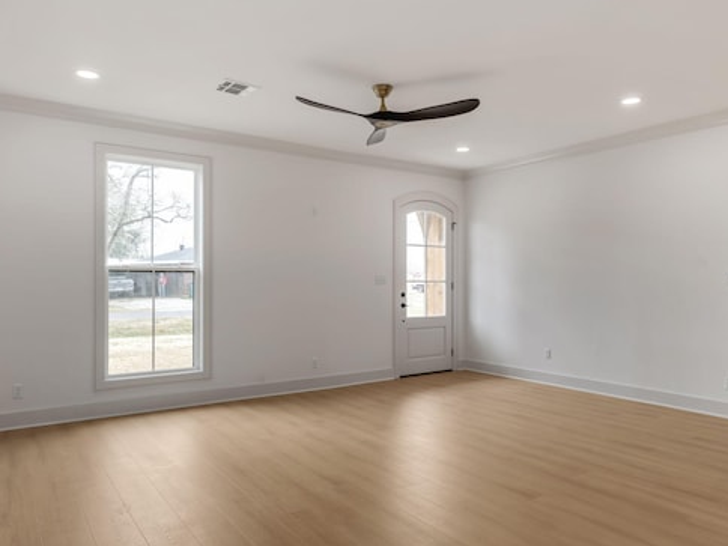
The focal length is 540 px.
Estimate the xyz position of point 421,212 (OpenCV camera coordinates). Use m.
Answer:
(0.81, -0.83, 7.47)

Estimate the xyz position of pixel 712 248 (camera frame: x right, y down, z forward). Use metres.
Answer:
(3.32, -0.23, 4.98)

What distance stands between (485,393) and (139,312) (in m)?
3.75

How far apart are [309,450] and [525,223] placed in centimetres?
421

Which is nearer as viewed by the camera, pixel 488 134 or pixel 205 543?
pixel 205 543

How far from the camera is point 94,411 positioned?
17.0 ft

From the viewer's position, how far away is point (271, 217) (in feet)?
20.4

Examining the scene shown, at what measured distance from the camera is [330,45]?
3654 mm

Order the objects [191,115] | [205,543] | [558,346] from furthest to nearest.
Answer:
1. [558,346]
2. [191,115]
3. [205,543]

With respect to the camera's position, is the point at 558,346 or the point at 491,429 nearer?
the point at 491,429

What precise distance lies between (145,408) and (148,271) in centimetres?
134

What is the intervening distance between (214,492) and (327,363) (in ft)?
10.8

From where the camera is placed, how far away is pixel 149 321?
5551 millimetres

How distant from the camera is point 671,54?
363cm

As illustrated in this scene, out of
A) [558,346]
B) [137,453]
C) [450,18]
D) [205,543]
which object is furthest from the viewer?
[558,346]

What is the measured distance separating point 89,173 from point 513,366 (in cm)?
530

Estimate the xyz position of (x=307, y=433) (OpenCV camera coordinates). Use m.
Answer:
(-0.46, 1.35, 4.56)

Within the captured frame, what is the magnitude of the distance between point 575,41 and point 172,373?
4664 mm

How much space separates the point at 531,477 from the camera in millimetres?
3434

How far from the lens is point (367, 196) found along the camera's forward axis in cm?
695

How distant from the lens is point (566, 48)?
3.59 meters

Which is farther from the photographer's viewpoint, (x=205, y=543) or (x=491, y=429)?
(x=491, y=429)

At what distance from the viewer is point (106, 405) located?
206 inches
